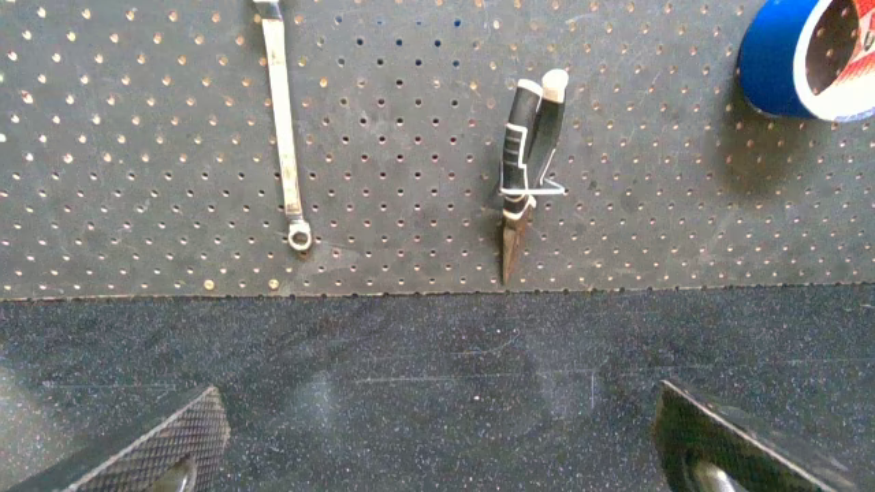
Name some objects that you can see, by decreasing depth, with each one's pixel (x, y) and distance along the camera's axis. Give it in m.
1. silver wrench: [300, 235], 0.352 m
2. black pegboard: [137, 146], 0.314 m
3. black handled pliers: [533, 127], 0.313 m
4. blue tape roll: [769, 47], 0.291 m

